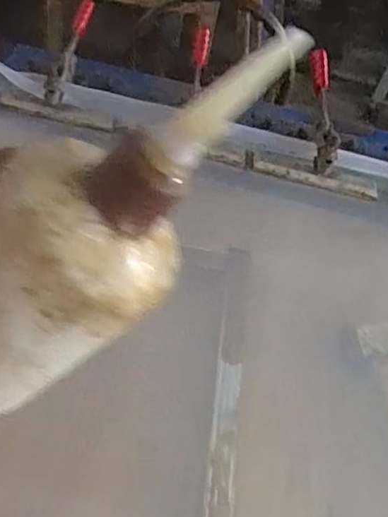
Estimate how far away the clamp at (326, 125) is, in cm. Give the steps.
Edge pixels: (321, 47), (327, 172)
Real span ≈ 16.1 cm
Span in pixels = √((327 - 321)² + (172 - 47)²) = 125 px
Focal length ≈ 570 px
Distance = focal length · real span / span in pixels = 570 · 16.1 / 125 = 73.4 cm
